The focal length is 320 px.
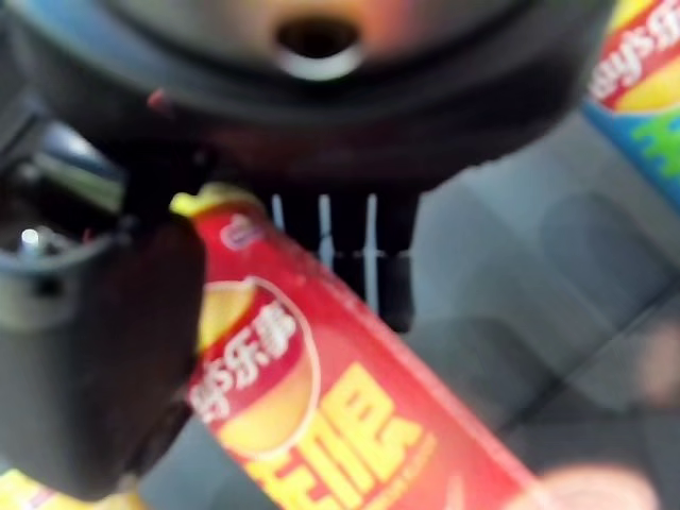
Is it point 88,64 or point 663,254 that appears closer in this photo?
point 88,64

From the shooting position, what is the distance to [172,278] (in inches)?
2.56

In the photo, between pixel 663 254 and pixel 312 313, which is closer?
pixel 312 313

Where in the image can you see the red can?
(329, 413)

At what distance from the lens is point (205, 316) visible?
0.080 meters

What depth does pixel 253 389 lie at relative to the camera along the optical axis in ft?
0.257

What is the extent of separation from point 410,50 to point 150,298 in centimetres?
6.1

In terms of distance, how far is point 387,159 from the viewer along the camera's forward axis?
6.4cm

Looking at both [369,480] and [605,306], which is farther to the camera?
[605,306]

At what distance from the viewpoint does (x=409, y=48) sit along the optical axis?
0.146ft

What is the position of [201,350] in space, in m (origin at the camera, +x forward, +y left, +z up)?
(0.081, 0.035, -0.021)

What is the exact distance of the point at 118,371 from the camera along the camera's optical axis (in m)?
0.060

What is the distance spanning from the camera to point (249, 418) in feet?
0.256

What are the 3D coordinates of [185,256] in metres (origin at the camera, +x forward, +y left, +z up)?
(0.067, 0.032, 0.002)

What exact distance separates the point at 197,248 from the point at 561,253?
0.264m

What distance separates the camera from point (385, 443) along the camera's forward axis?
3.14 inches

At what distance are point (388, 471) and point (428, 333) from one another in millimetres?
183

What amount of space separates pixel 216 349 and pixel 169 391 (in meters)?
0.013
